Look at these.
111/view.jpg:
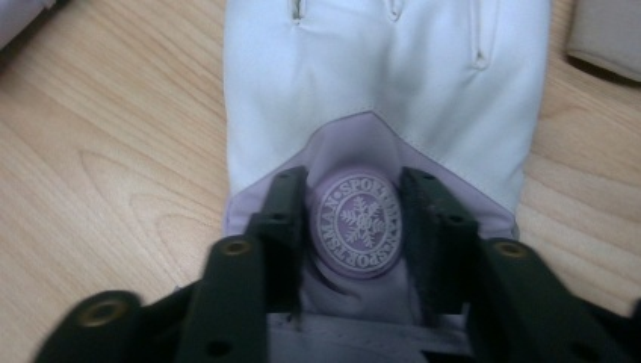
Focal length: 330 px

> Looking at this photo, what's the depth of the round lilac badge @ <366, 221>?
Approximately 89mm.
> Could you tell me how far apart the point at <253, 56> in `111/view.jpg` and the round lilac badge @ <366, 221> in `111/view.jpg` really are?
My estimate is 61mm.
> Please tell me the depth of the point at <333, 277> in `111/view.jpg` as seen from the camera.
Close to 86mm.
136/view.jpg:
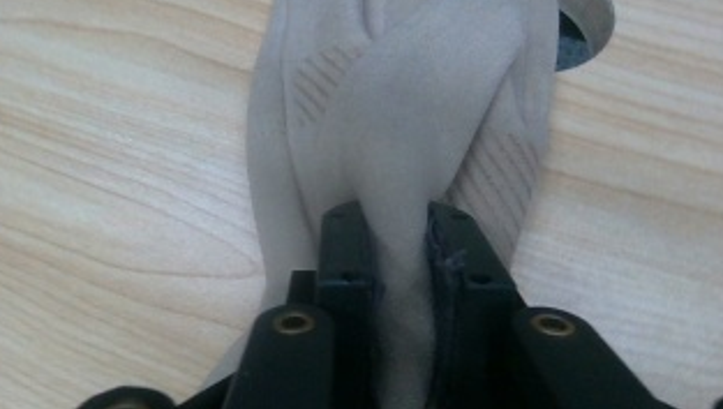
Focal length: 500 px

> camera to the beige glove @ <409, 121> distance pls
Roughly 107mm.
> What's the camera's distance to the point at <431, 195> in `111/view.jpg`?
Looks like 81mm.
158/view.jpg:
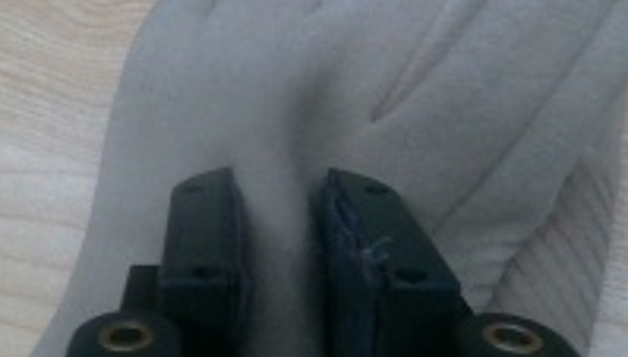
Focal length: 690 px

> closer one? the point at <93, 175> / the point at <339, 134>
The point at <339, 134> is closer.
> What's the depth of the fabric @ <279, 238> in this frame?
I'd say 96mm.
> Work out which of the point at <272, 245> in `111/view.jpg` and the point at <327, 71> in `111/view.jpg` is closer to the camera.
The point at <272, 245> in `111/view.jpg`, it seems.
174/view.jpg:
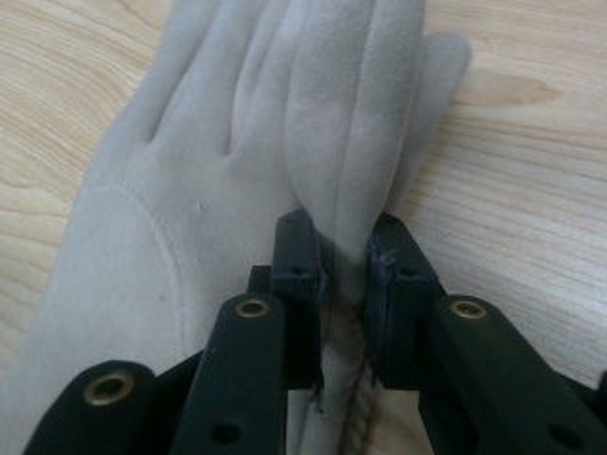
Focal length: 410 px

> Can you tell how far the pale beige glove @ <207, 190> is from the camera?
The camera is 123mm from the pale beige glove @ <207, 190>.
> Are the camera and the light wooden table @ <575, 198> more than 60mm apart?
Yes
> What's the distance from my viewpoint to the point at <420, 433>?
Roughly 100mm from the viewpoint.
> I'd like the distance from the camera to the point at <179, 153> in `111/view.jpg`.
Depth: 132mm.
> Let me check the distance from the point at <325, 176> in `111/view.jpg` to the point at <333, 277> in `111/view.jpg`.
Around 27mm, point to point.
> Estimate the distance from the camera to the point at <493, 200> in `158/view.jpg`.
I'd say 107mm.
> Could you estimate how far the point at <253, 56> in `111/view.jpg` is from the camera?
The depth is 101mm.
